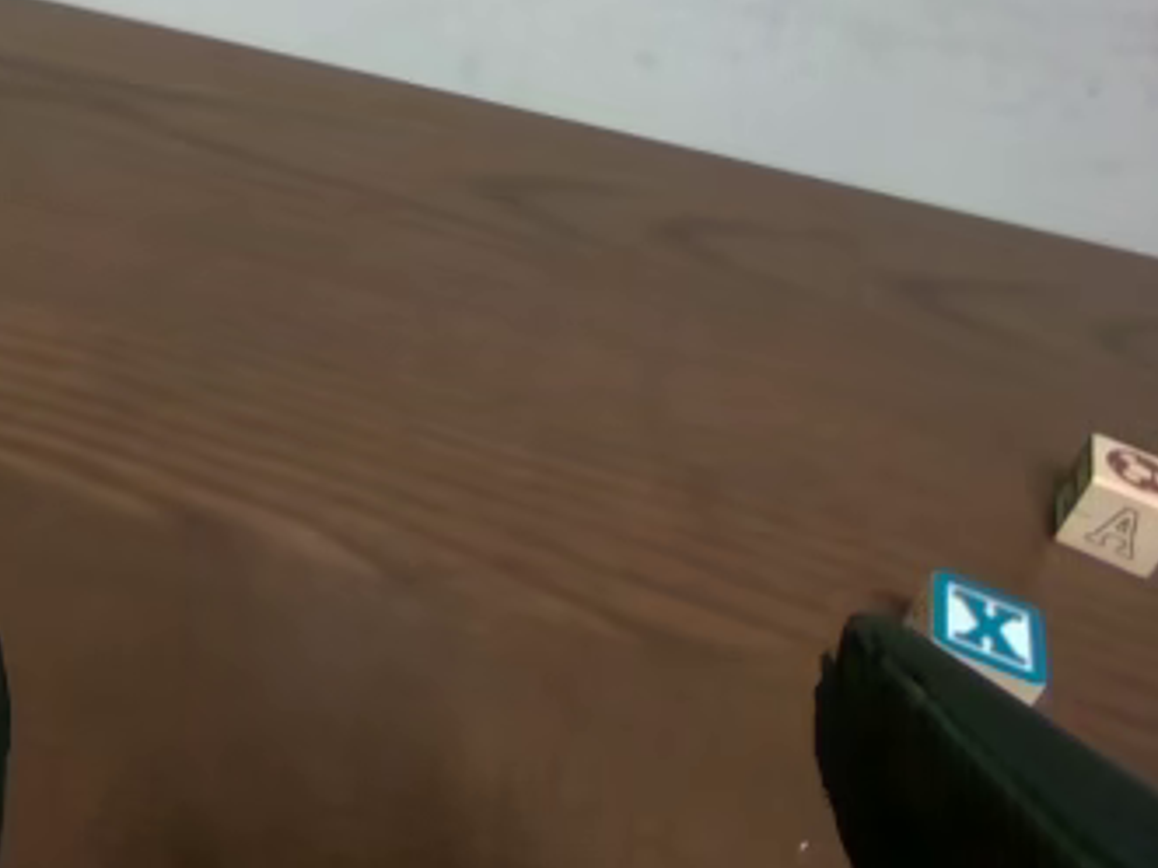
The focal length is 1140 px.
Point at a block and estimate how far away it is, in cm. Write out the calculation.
Location: (1121, 498)
Opposite edges: (1100, 559), (1145, 453)
Size in pixels = √((1145 − 1100)² + (559 − 453)²) = 115 px
Real size ≈ 3.9 cm
Depth = focal length × real size ÷ size in pixels = 1140 × 3.9 ÷ 115 = 38.7 cm
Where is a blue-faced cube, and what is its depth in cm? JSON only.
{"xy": [988, 628], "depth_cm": 30.1}
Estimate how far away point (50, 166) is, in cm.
49.0
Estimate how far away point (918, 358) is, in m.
0.469
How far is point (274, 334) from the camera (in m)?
0.415
